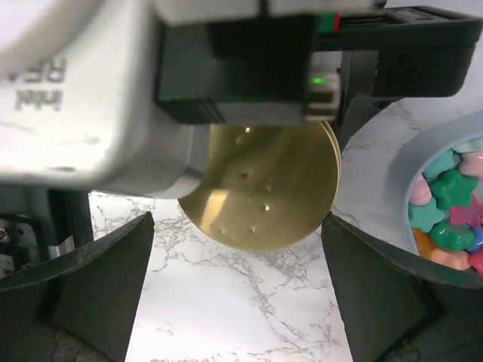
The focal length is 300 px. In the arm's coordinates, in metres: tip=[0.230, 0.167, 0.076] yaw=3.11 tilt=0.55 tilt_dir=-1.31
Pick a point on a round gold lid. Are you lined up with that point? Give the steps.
Round gold lid: at (266, 192)
Going straight down, the gripper lands at: (236, 222)
Offset right in the picture: about 0.014 m
Offset up in the picture: about 0.017 m
Picture right, in the arm's axes = (cos(yaw), sin(yaw)) = (cos(3.11), sin(3.11)) = (-1.000, 0.032)
Picture up, in the arm's axes = (-sin(yaw), cos(yaw)) = (-0.032, -1.000)
Move = offset right * picture right + offset up * picture up = 0.014 * (-1.000, 0.032) + 0.017 * (-0.032, -1.000) = (-0.015, -0.017) m
Target = tip + move = (0.230, 0.167) + (-0.015, -0.017) = (0.215, 0.150) m
Length of the move = sqrt((-0.015)^2 + (-0.017)^2) = 0.023 m
Lined up (within 0.02 m)? 0.023 >= 0.02, so no
